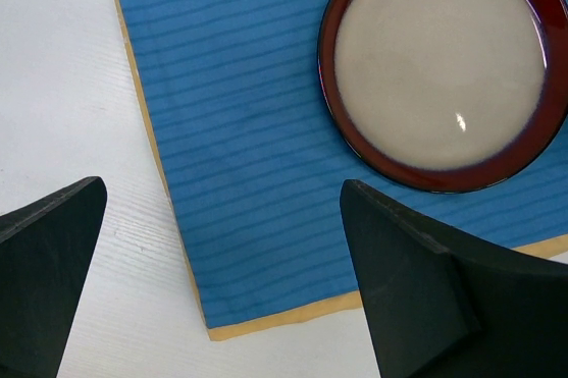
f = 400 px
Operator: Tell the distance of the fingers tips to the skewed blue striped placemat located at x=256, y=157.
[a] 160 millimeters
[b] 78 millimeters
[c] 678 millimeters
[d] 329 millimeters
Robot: a
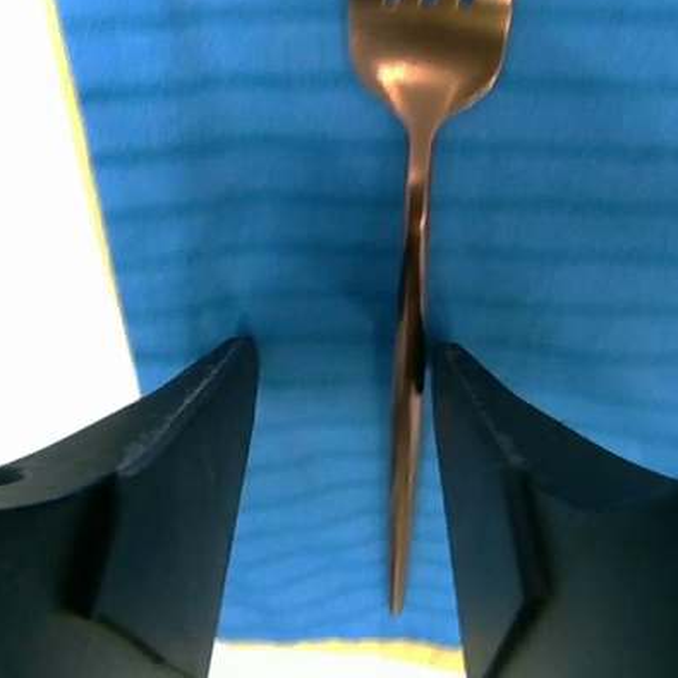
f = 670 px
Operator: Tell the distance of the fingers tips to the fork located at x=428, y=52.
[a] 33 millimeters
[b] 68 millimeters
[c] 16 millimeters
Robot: b
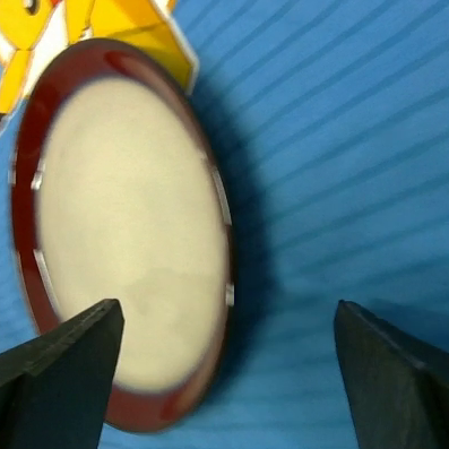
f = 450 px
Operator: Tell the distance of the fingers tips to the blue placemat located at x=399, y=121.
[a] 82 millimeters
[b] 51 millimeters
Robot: a
